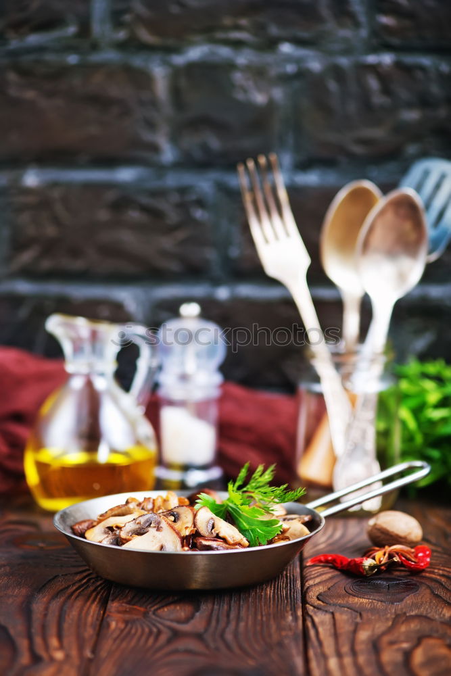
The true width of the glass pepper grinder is 1.5 inches.
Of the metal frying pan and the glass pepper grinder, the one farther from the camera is the glass pepper grinder.
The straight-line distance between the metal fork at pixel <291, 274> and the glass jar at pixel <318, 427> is 3.9 inches.
